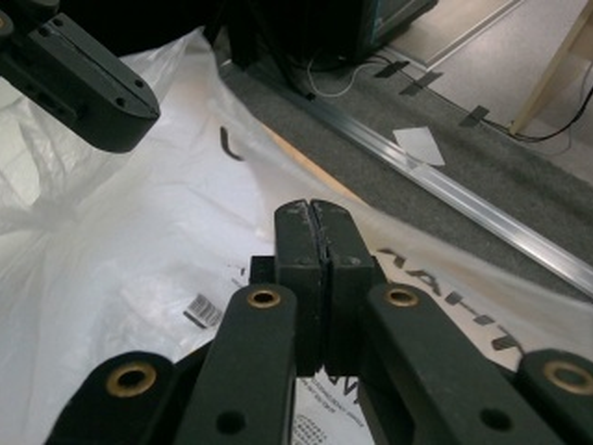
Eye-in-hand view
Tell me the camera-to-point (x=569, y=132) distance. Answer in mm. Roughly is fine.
About 1462 millimeters.
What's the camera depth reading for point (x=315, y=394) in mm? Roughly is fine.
About 332 millimeters.
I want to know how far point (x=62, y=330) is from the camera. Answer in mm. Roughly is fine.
About 386 millimeters.
